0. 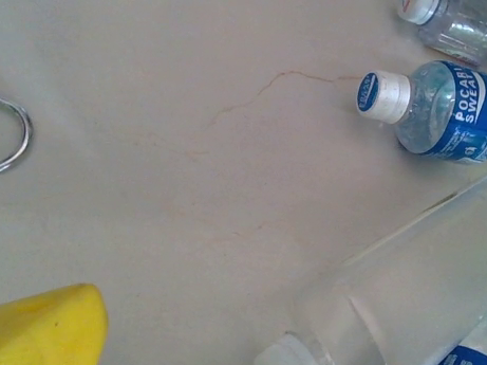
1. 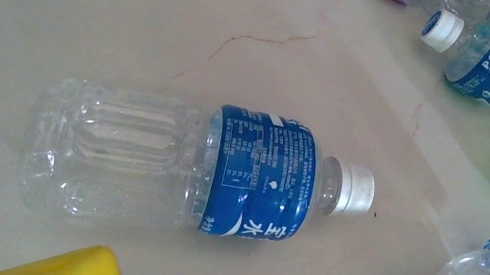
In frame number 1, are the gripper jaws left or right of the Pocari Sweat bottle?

right

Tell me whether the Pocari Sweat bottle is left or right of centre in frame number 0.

right

